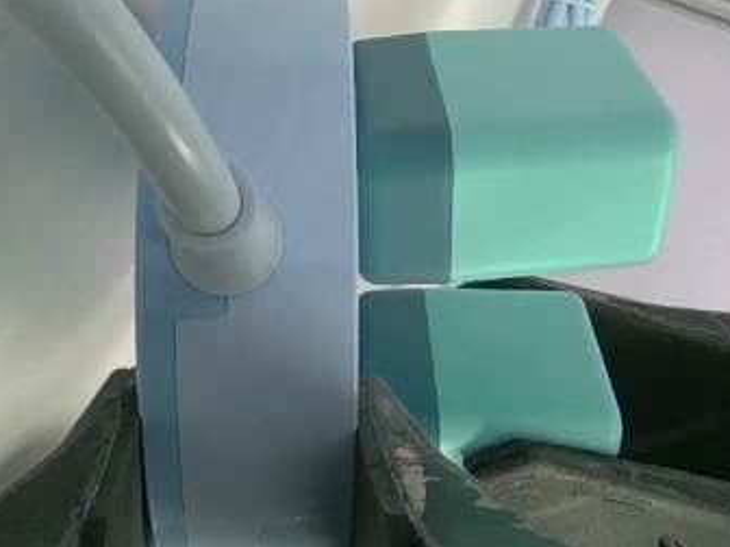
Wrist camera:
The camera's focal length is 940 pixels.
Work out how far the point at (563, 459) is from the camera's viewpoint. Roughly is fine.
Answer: 16 cm
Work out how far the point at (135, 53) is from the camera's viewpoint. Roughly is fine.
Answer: 9 cm
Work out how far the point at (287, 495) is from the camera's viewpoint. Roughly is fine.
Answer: 12 cm
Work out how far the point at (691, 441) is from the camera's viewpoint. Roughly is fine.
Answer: 23 cm
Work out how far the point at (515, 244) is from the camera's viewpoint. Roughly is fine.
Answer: 14 cm
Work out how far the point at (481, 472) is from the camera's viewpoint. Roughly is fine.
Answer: 16 cm
